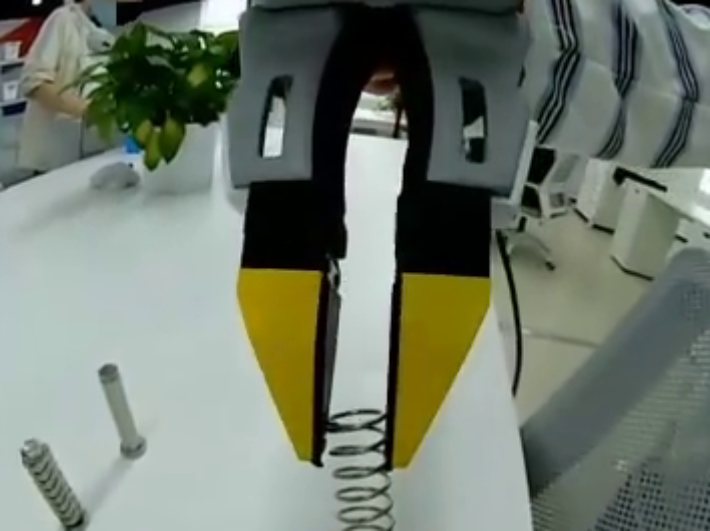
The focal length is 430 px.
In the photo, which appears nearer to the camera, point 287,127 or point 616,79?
point 287,127

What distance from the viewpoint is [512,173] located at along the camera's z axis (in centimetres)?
9.9

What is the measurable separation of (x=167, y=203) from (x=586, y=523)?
2.341 feet

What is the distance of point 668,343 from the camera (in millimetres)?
188

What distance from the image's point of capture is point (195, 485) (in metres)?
0.191

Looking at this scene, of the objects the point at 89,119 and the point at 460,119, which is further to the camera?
the point at 89,119

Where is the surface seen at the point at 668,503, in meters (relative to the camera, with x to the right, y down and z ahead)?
(0.162, 0.112, 0.146)

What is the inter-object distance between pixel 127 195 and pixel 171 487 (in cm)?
68.7

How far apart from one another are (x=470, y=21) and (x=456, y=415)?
0.235m

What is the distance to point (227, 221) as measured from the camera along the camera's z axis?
58.8 centimetres

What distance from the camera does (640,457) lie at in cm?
18.0

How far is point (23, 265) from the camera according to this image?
0.437 m

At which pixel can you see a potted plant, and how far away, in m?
[165, 81], 0.600 m

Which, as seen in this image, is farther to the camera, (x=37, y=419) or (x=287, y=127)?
(x=37, y=419)

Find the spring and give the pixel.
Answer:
[364, 505]

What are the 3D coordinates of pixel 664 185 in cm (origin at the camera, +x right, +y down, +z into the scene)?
(284.1, -93.2, 318.1)

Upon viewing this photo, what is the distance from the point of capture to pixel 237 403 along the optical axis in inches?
10.02

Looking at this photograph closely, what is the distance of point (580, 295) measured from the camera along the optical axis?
100.48 inches

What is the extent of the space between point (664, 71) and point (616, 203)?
439.2cm
